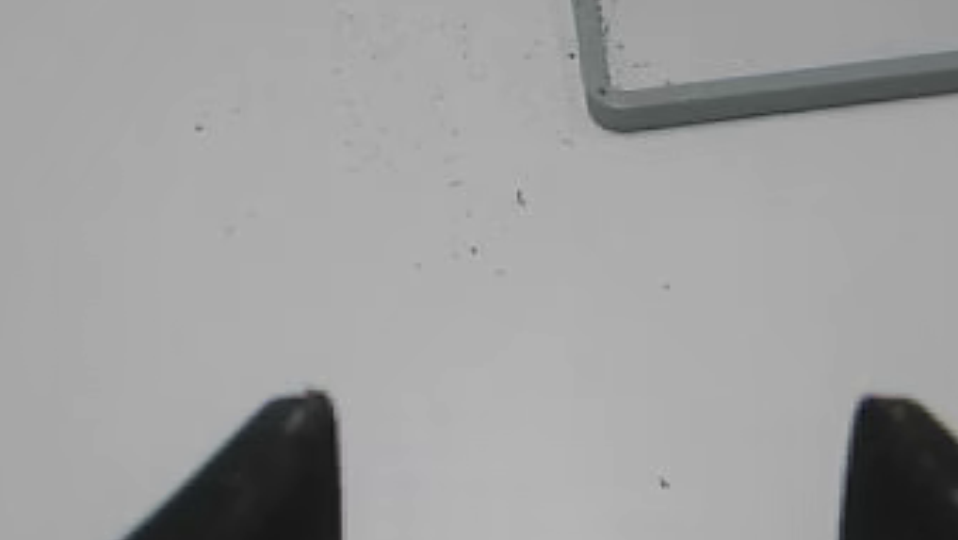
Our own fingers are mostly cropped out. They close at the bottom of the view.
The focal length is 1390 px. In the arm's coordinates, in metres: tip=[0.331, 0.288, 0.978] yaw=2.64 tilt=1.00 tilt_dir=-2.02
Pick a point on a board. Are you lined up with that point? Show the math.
Board: pixel (784, 4)
Where the gripper would land, going straight down: below the image
Error right in the image: about 0.049 m
Error up in the image: about 0.248 m
Image right, in the arm's axes = (cos(yaw), sin(yaw)) = (cos(2.64), sin(2.64)) = (-0.877, 0.481)
Image up, in the arm's axes = (-sin(yaw), cos(yaw)) = (-0.481, -0.877)
Move = error right * image right + error up * image up = 0.049 * (-0.877, 0.481) + 0.248 * (-0.481, -0.877) = (-0.162, -0.194) m
New position = tip + move = (0.331, 0.288) + (-0.162, -0.194) = (0.169, 0.094) m
Distance to move = sqrt((-0.162)^2 + (-0.194)^2) = 0.253 m
Lined up (within 0.02 m)? 0.253 >= 0.02, so no
